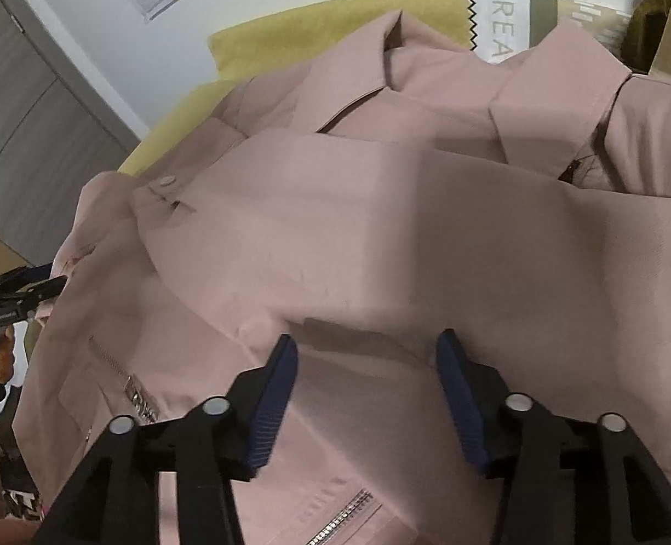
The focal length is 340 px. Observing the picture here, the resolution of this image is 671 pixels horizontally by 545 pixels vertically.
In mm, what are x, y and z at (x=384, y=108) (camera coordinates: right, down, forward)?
(27, -95, 179)

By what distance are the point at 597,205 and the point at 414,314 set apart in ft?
0.262

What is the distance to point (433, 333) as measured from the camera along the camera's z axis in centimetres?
11.4

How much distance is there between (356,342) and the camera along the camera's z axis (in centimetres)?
12.8

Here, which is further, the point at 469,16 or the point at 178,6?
the point at 178,6

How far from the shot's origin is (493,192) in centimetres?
11.5

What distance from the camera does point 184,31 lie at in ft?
1.513

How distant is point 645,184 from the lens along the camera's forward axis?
3.28 inches

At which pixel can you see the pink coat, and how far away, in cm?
[419, 230], 12.6 cm

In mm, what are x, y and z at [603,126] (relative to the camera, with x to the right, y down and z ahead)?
(120, -66, 107)

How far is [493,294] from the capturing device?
0.107 meters

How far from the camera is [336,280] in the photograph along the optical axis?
134mm

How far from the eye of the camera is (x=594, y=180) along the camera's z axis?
0.108m

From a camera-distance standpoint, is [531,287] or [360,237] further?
[360,237]

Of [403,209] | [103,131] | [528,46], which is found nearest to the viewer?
[403,209]

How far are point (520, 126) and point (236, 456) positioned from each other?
16.8 cm

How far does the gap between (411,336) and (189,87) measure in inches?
30.94

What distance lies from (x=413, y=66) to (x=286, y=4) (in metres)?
0.259

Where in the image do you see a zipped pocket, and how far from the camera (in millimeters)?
(320, 542), 100 millimeters
